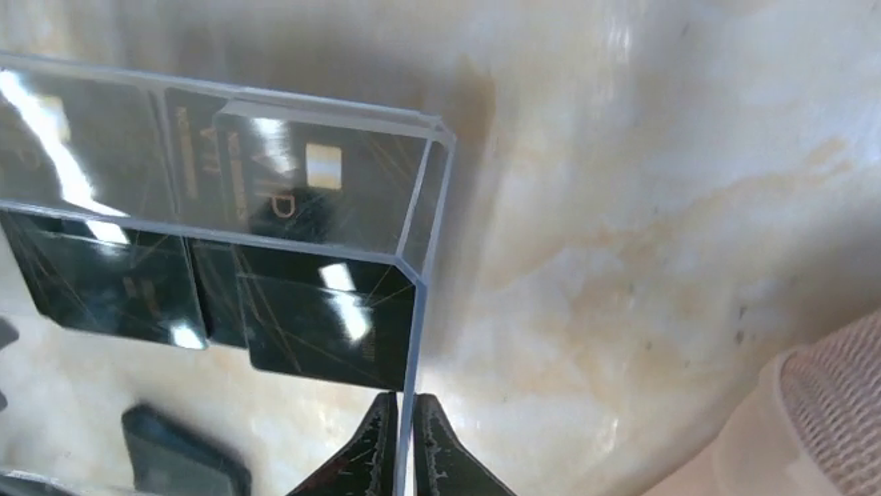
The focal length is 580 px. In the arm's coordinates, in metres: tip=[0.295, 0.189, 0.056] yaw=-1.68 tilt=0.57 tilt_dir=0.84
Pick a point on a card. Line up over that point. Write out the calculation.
Card: at (107, 274)
Spot straight below the gripper: (472, 329)
Gap right in the picture ≈ -0.109 m
Gap up in the picture ≈ 0.012 m
Picture right, in the arm's axes = (cos(yaw), sin(yaw)) = (cos(-1.68), sin(-1.68)) = (-0.109, -0.994)
Picture up, in the arm's axes = (-sin(yaw), cos(yaw)) = (0.994, -0.109)
Move = gap right × picture right + gap up × picture up = -0.109 × (-0.109, -0.994) + 0.012 × (0.994, -0.109) = (0.024, 0.107) m
Target = tip + move = (0.295, 0.189) + (0.024, 0.107) = (0.319, 0.296) m
Length of the move = √(0.024² + 0.107²) = 0.110 m
Already lined up (within 0.02 m)? 0.110 ≥ 0.02, so no
